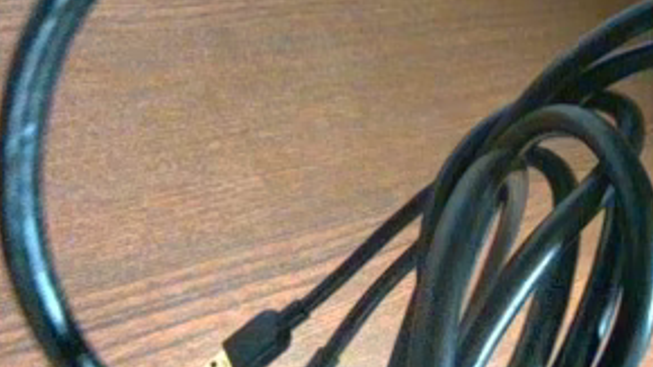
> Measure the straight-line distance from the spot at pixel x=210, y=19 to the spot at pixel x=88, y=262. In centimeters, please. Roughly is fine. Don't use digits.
seventeen centimetres
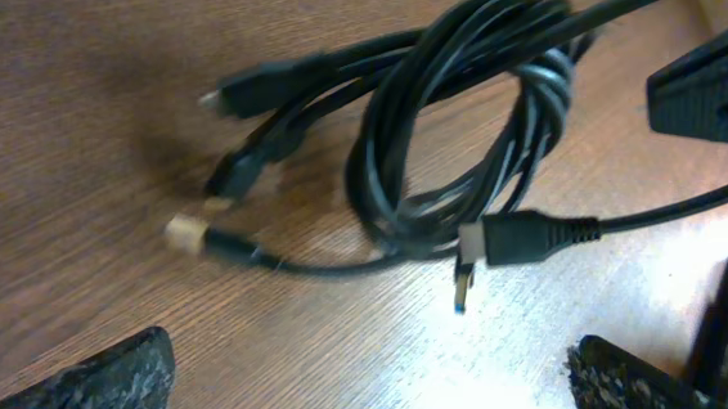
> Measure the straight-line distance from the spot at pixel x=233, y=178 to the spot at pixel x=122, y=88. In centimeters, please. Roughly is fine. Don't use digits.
six centimetres
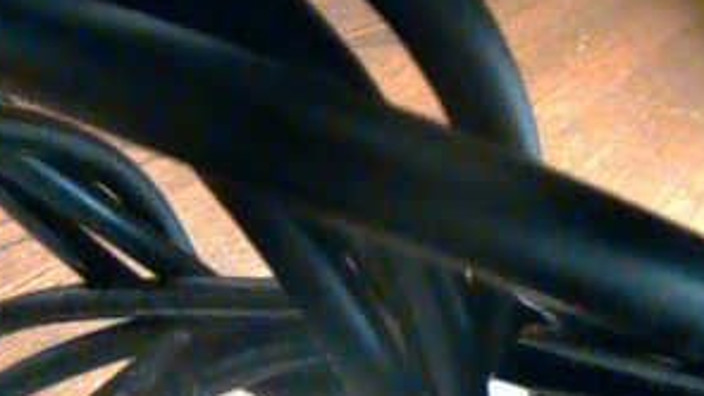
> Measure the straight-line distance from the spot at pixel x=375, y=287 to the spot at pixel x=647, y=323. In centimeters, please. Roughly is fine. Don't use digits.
three centimetres
